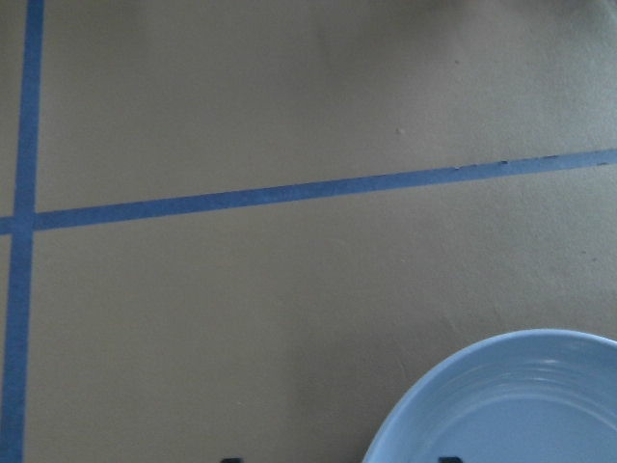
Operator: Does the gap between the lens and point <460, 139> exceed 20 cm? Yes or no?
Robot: yes
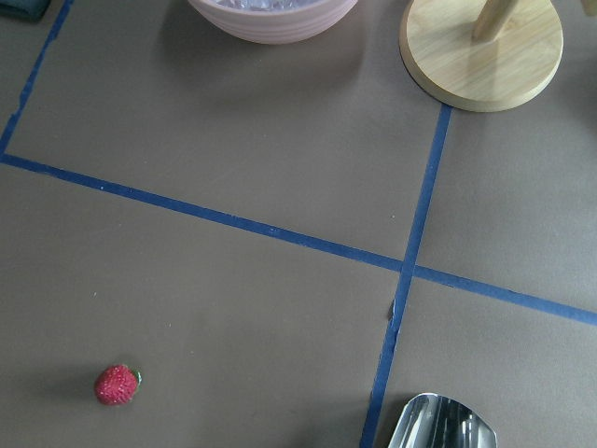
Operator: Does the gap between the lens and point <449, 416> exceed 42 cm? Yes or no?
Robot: no
